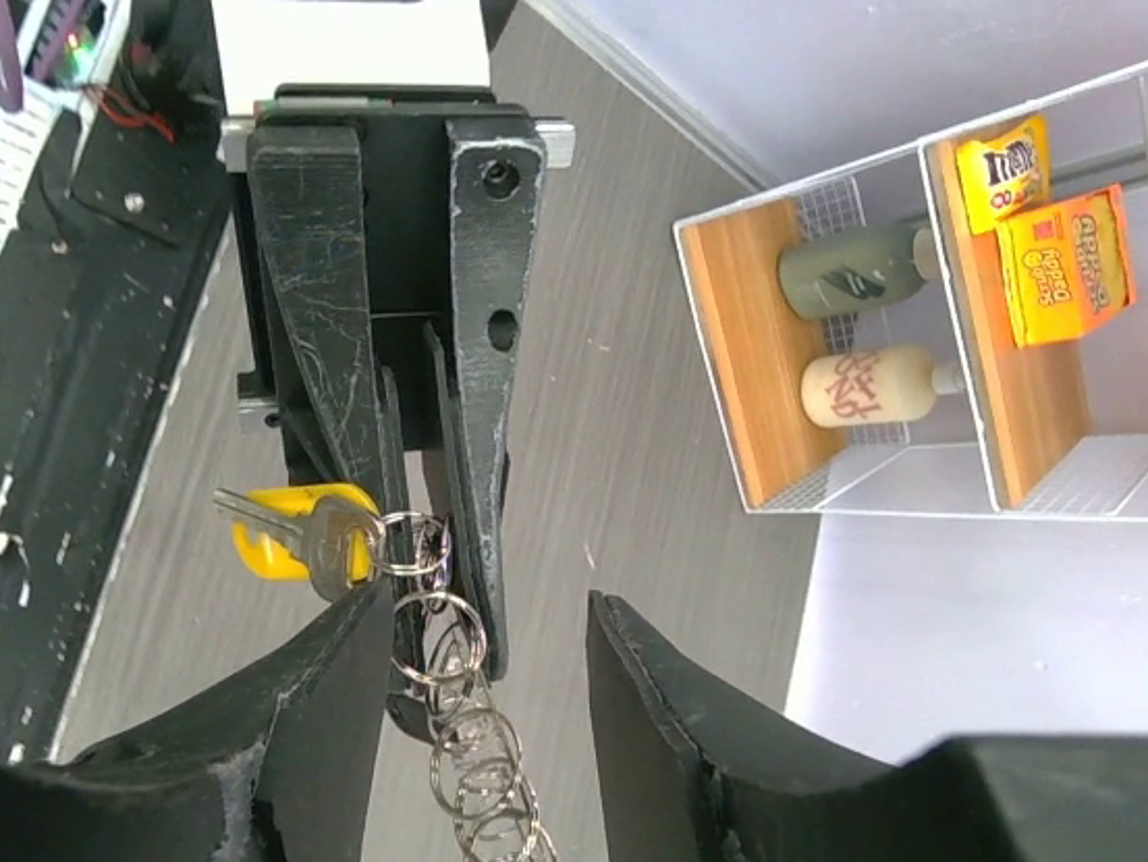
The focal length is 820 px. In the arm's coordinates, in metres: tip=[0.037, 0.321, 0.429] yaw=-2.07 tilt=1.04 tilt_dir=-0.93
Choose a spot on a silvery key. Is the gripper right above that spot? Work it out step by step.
Silvery key: at (337, 547)
Going straight down, the gripper lands at: (88, 540)
Offset right in the picture ≈ -0.008 m (as if seen from straight overhead; perspective puts the point's pixel right of the landing spot)
Offset up in the picture ≈ 0.007 m
Picture right, in the arm's axes = (cos(yaw), sin(yaw)) = (cos(-2.07), sin(-2.07)) = (-0.479, -0.878)
Picture up, in the arm's axes = (-sin(yaw), cos(yaw)) = (0.878, -0.479)
Move = offset right × picture right + offset up × picture up = -0.008 × (-0.479, -0.878) + 0.007 × (0.878, -0.479) = (0.010, 0.004) m
Goal = tip + move = (0.037, 0.321) + (0.010, 0.004) = (0.047, 0.325) m
Distance to move = √(0.010² + 0.004²) = 0.011 m
Lined up (within 0.02 m)? 0.011 < 0.02, so yes
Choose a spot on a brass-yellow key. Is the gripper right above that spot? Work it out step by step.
Brass-yellow key: at (270, 549)
Going straight down, the gripper lands at: (88, 540)
Offset right in the picture ≈ -0.016 m (as if seen from straight overhead; perspective puts the point's pixel right of the landing spot)
Offset up in the picture ≈ 0.006 m
Picture right, in the arm's axes = (cos(yaw), sin(yaw)) = (cos(-2.07), sin(-2.07)) = (-0.479, -0.878)
Picture up, in the arm's axes = (-sin(yaw), cos(yaw)) = (0.878, -0.479)
Move = offset right × picture right + offset up × picture up = -0.016 × (-0.479, -0.878) + 0.006 × (0.878, -0.479) = (0.013, 0.011) m
Goal = tip + move = (0.037, 0.321) + (0.013, 0.011) = (0.050, 0.332) m
Distance to move = √(0.013² + 0.011²) = 0.017 m
Lined up (within 0.02 m)? 0.017 < 0.02, so yes
